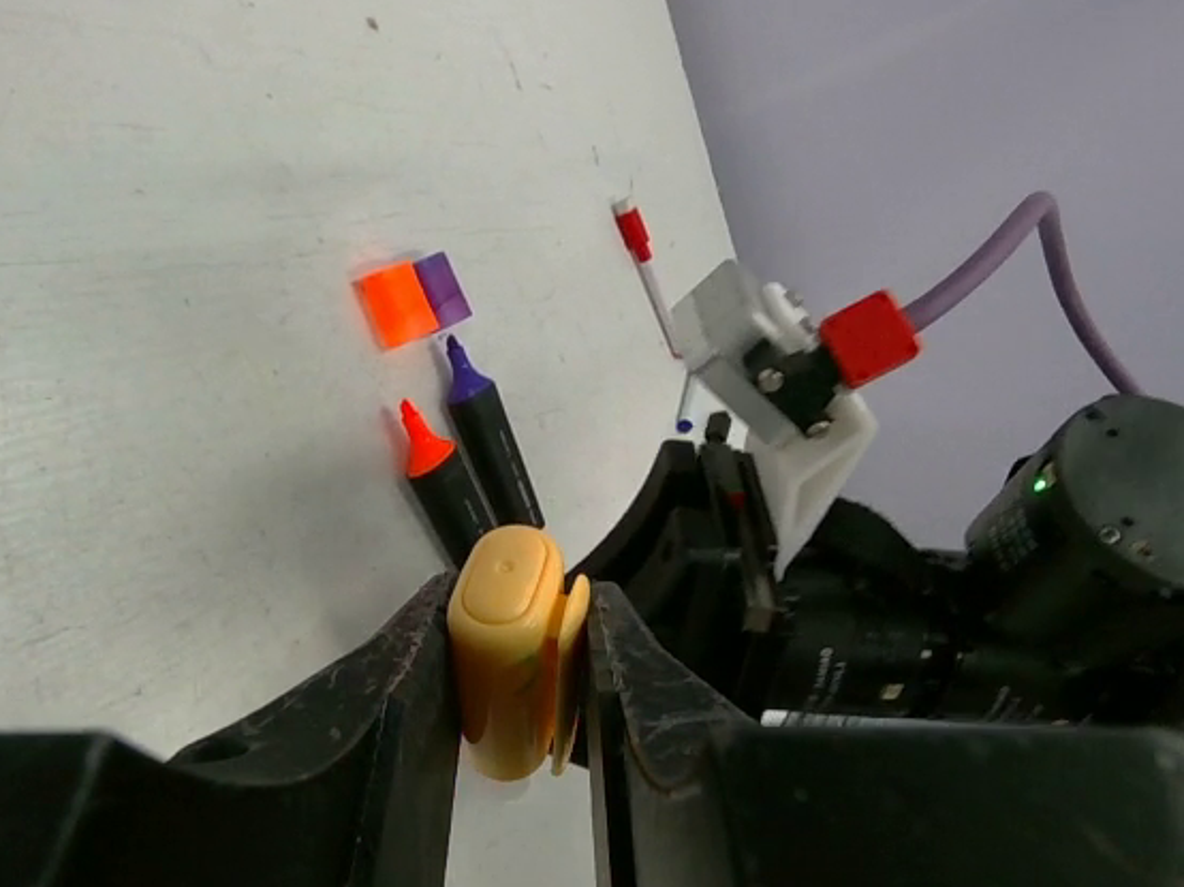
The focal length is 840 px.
[request] If you stretched a string from the orange cap at column 394, row 302 straight to the purple cap at column 437, row 276, how long would it be? Roughly is fine.
[reply] About 3cm.
